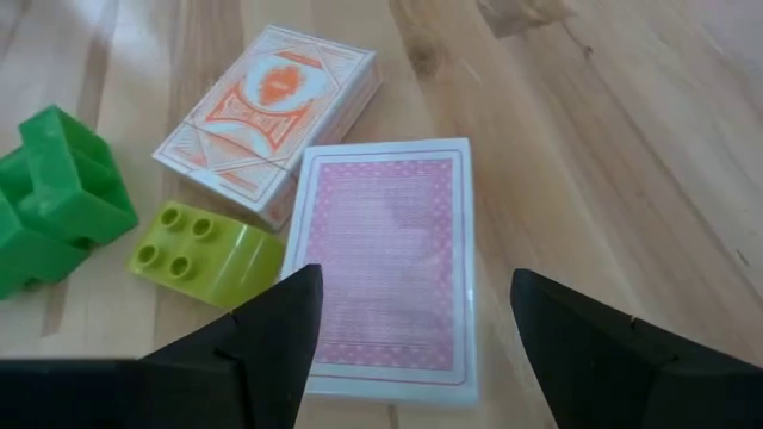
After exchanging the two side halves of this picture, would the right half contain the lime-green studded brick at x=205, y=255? Yes
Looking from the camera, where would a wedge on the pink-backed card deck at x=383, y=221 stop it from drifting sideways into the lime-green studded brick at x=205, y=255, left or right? Left
